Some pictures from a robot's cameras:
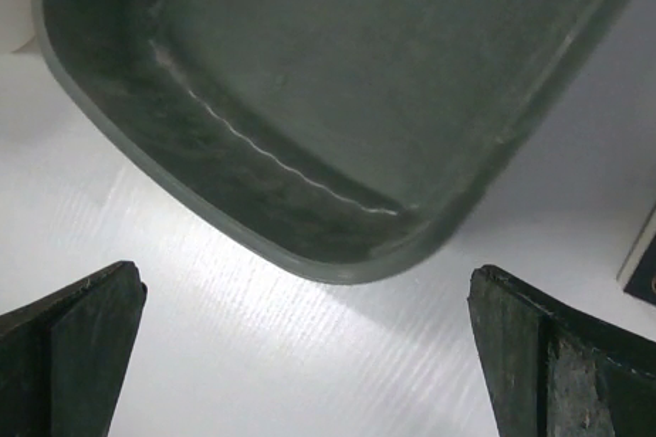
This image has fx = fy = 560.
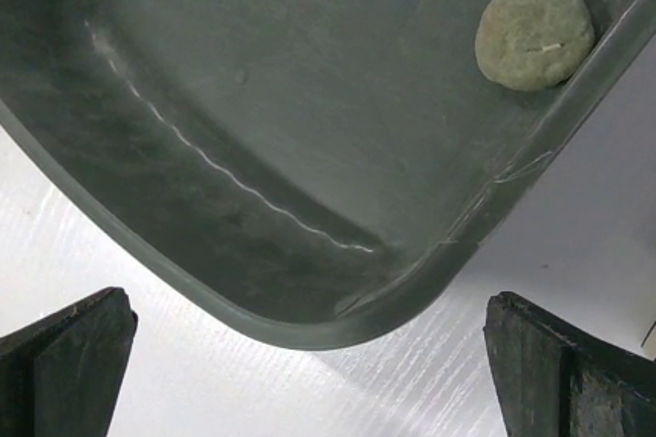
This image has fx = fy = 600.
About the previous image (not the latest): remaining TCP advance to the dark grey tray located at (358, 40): 154mm
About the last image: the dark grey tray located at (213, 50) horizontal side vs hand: Left
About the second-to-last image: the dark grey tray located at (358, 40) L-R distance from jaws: Right: 18mm
